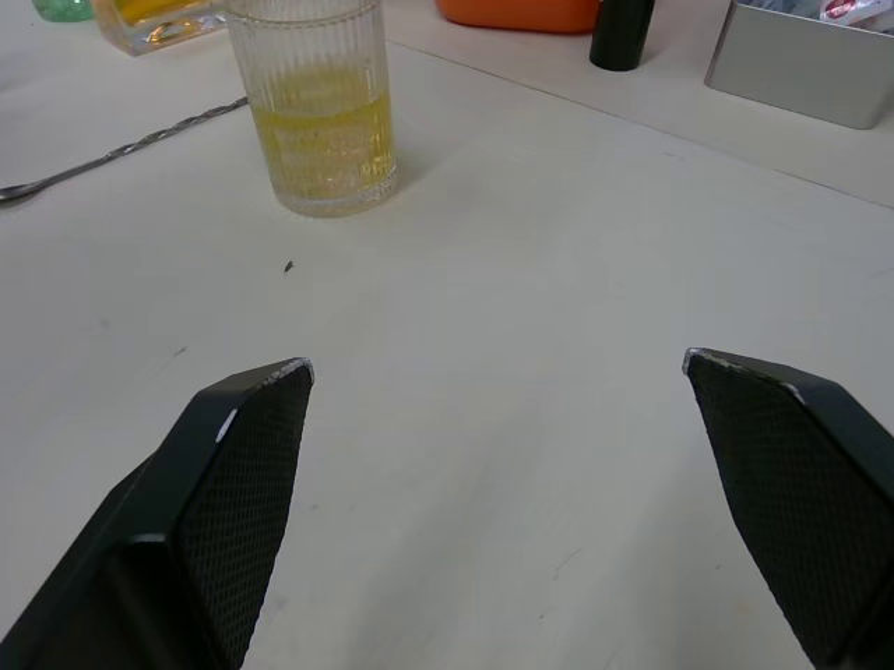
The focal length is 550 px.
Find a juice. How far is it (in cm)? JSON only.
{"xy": [324, 129], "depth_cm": 25.5}
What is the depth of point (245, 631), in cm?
6.9
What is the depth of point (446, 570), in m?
0.162
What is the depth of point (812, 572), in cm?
6.8
